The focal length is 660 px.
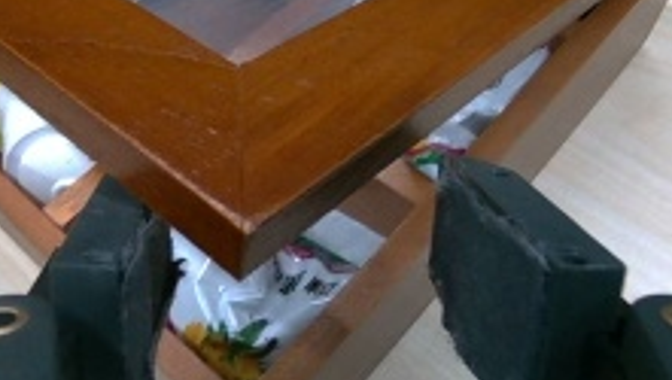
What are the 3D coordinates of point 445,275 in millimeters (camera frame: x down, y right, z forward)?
(12, 15, 97)

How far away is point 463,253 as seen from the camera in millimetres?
91

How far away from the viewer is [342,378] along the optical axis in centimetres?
14.8

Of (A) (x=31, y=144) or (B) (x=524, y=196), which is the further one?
(A) (x=31, y=144)

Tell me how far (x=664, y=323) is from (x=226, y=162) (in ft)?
0.16

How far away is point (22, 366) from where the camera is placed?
0.06 meters

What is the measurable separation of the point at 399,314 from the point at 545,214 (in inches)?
3.24

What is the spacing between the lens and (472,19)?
10.8cm

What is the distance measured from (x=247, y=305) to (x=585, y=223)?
10.7 cm

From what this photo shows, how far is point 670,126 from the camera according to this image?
22.2 cm

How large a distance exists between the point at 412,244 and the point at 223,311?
0.142ft

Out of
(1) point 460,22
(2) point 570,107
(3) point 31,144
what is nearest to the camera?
(1) point 460,22

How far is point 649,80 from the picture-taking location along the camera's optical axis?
233 millimetres

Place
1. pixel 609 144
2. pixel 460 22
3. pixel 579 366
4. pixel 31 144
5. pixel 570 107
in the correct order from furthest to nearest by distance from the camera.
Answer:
pixel 609 144 > pixel 570 107 > pixel 31 144 > pixel 460 22 > pixel 579 366

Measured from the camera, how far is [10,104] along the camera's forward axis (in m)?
0.17

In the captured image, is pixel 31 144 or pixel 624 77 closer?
pixel 31 144

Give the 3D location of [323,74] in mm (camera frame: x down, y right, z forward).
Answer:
(-16, -2, 90)

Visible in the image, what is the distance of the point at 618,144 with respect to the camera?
8.60 inches

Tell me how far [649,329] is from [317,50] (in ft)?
0.17

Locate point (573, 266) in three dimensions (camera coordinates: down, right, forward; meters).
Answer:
(0.008, 0.024, 0.073)

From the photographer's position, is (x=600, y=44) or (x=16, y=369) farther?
(x=600, y=44)

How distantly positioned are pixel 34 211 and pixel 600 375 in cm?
12.0

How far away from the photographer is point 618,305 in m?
0.07
